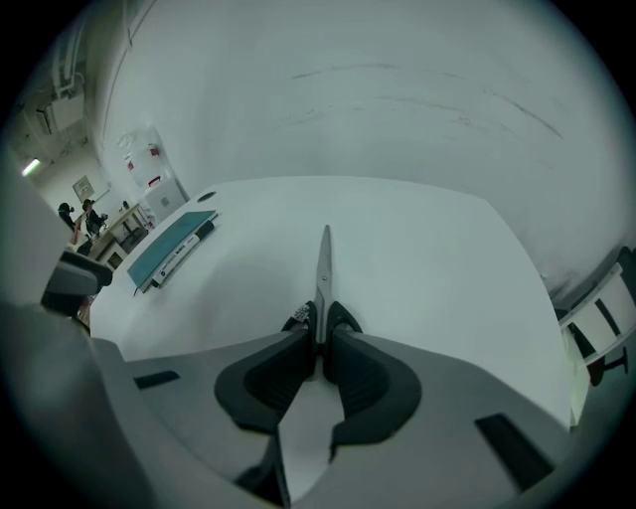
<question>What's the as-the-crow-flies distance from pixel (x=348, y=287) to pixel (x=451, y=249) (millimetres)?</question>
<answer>148 millimetres.</answer>
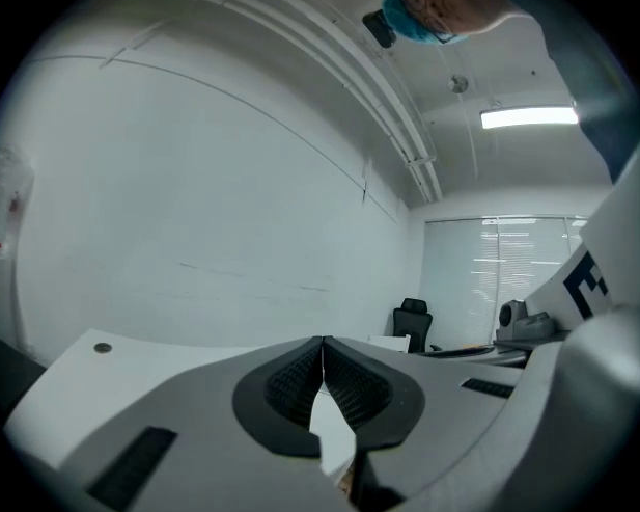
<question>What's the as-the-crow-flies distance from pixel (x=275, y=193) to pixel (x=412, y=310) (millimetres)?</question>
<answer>2055 millimetres.</answer>
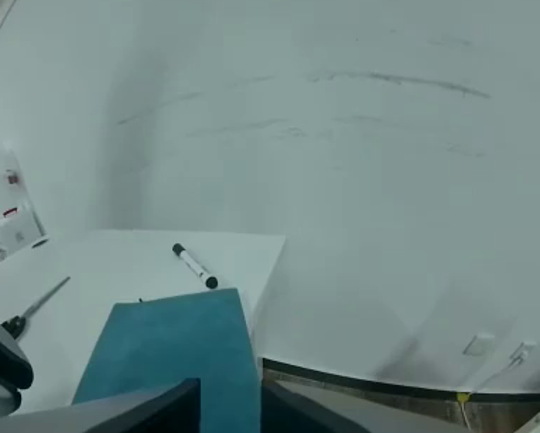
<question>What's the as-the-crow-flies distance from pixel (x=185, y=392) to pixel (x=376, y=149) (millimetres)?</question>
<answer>551 millimetres.</answer>
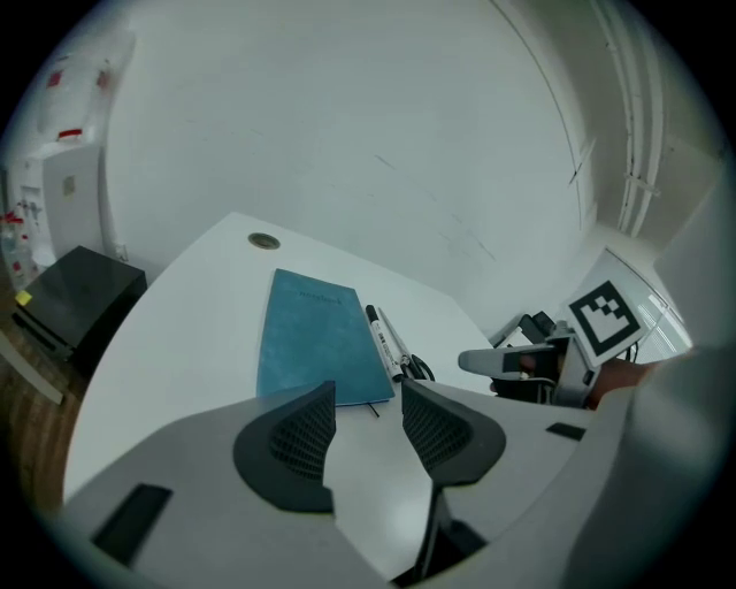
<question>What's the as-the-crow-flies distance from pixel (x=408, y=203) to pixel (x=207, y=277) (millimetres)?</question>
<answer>700 millimetres.</answer>
